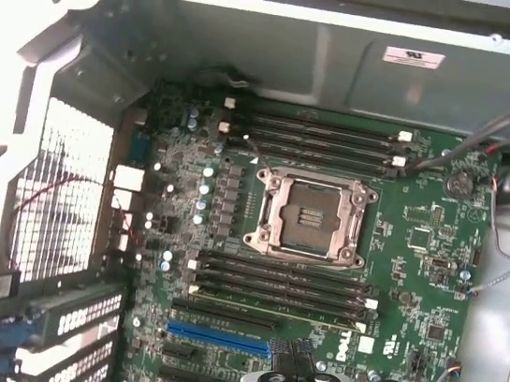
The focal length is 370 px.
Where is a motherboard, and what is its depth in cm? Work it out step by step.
Pixel: (285, 227)
Edges: (136, 248), (473, 280)
Size in pixels = √((473 - 136)² + (280 - 248)²) = 339 px
Physical size ≈ 28.8 cm
Distance from the camera = focal length · physical size / size in pixels = 370 · 28.8 / 339 = 31.4 cm
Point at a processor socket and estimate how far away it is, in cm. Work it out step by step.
Pixel: (311, 211)
Edges: (261, 207), (359, 228)
Size in pixels = √((359 - 261)² + (228 - 207)²) = 100 px
Physical size ≈ 8.3 cm
Distance from the camera = focal length · physical size / size in pixels = 370 · 8.3 / 100 = 30.7 cm
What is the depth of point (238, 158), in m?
0.317
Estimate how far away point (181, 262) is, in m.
0.322
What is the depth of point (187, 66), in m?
0.286
